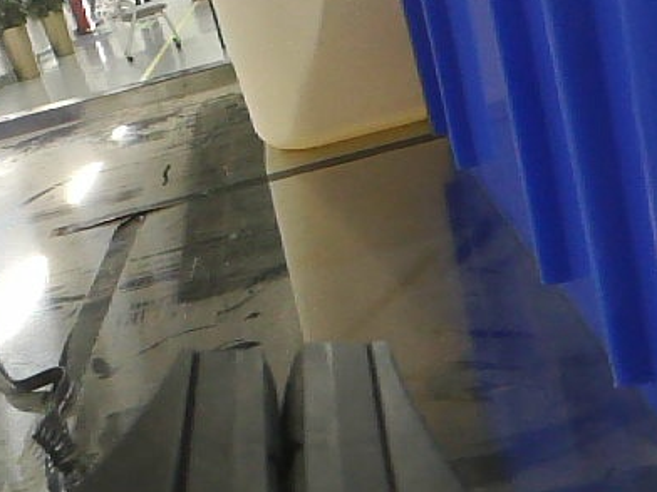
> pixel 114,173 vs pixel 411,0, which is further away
Pixel 114,173.
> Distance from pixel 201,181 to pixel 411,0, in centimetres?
Approx. 19.9 cm.
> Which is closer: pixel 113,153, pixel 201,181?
Pixel 201,181.
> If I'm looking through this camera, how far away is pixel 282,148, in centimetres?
Approx. 58.2 cm.
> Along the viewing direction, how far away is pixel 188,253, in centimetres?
Approx. 45.0 cm.
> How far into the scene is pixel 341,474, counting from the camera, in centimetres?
Approx. 8.5 cm.
